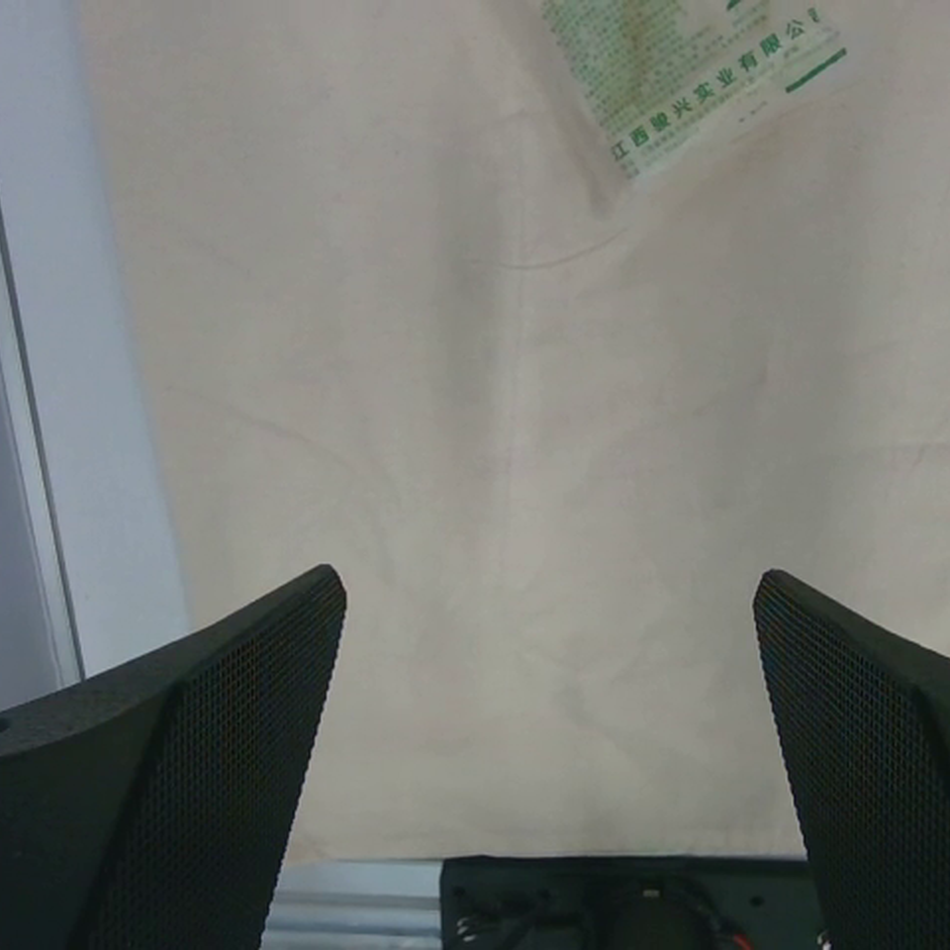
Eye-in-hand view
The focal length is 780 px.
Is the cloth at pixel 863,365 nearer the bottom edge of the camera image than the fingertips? No.
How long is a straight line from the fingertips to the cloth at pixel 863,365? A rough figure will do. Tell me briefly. 0.19 m, roughly.
